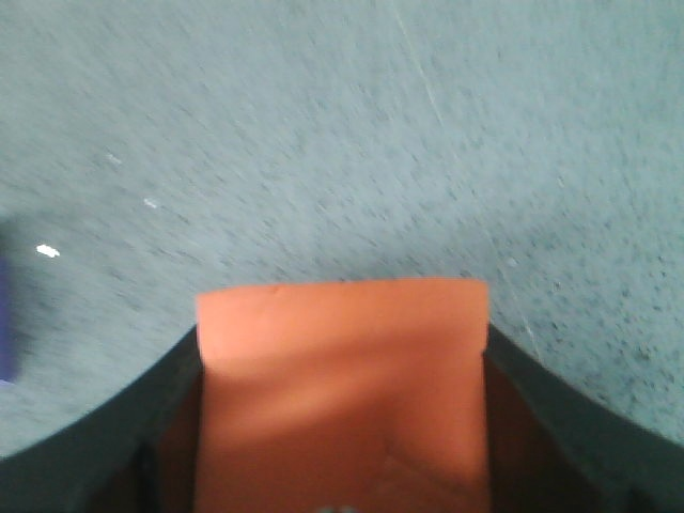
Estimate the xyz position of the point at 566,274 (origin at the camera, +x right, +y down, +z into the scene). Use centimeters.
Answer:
(10.3, 1.9, 24.2)

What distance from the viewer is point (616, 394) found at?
220 mm

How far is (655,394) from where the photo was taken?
219 mm

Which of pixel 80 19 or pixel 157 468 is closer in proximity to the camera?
pixel 157 468

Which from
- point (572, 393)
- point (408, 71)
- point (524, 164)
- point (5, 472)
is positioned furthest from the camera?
point (408, 71)

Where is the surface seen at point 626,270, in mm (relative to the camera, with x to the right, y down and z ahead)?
(130, 17, 242)

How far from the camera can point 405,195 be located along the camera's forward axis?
0.260 metres

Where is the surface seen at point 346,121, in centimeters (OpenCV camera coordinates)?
(0.2, -5.9, 27.8)

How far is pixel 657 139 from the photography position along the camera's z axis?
27.1 cm

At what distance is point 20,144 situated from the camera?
0.274m

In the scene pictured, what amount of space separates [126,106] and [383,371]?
0.243 m

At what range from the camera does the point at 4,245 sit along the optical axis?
0.252 m

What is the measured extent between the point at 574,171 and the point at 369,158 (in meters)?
0.103

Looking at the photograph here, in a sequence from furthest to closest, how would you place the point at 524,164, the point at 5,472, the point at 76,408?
the point at 524,164 → the point at 76,408 → the point at 5,472

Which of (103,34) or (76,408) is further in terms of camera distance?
(103,34)

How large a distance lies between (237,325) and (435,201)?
0.177 meters

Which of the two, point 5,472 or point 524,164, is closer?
point 5,472

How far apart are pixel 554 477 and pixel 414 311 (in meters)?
0.036

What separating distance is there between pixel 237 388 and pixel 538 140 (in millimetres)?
227

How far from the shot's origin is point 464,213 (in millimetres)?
256

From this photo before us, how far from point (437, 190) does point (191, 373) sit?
19.0cm

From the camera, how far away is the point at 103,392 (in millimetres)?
224

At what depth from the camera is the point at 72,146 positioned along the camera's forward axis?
0.274 metres
